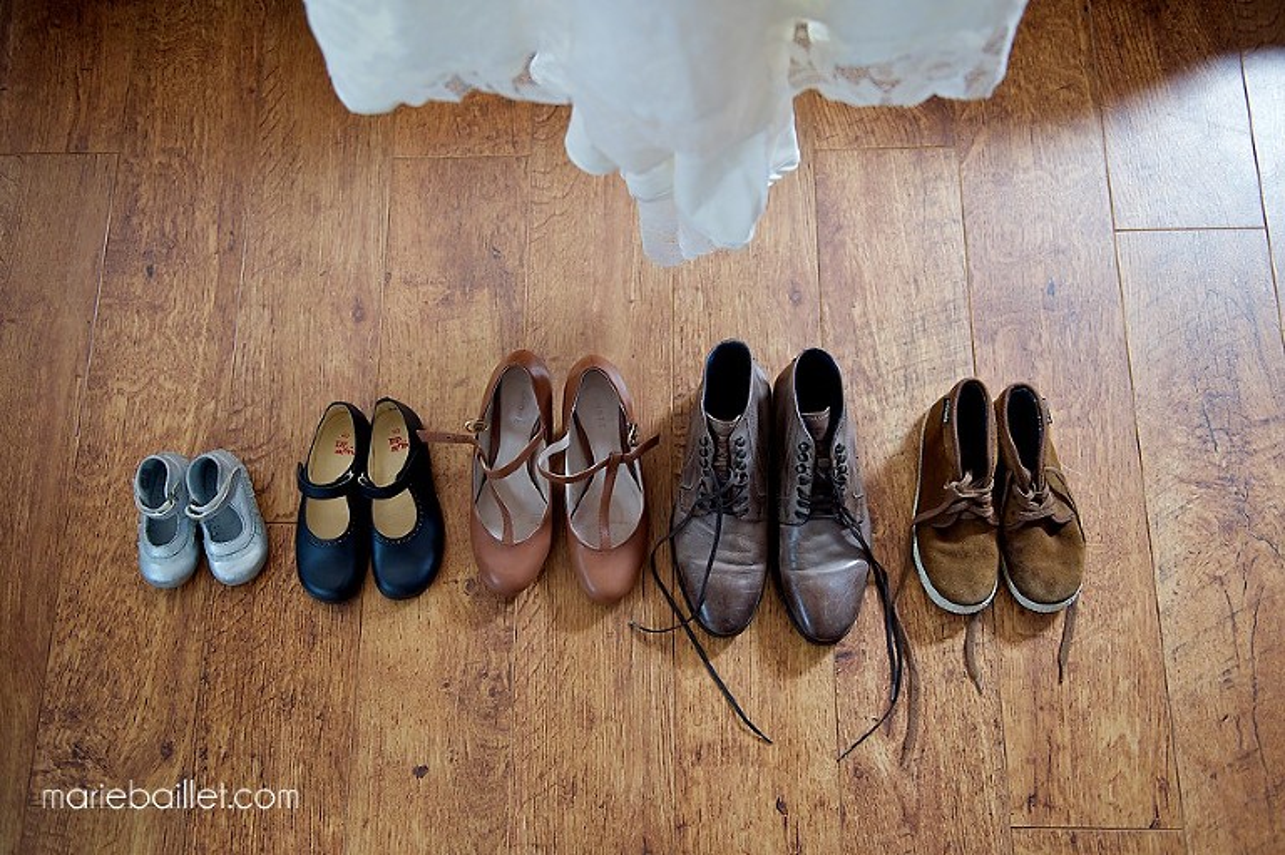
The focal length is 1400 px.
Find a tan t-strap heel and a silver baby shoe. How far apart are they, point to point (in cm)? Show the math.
Tan t-strap heel: at (509, 474), depth ≈ 138.0 cm
Silver baby shoe: at (164, 521), depth ≈ 141.3 cm
Gap in the image plane ≈ 35.3 cm
Depth gap = 141.3 − 138.0 = 3.3 cm
Total distance = √(gap in the image plane² + depth gap²) = √(35.3² + 3.3²) = 35.5 cm
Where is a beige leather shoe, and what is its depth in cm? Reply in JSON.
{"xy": [601, 479], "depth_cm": 141.7}
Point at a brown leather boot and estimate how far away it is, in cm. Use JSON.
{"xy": [726, 494], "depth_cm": 136.3}
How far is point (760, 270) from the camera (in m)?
1.51
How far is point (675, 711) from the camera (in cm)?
137.5
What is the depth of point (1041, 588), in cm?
136.7
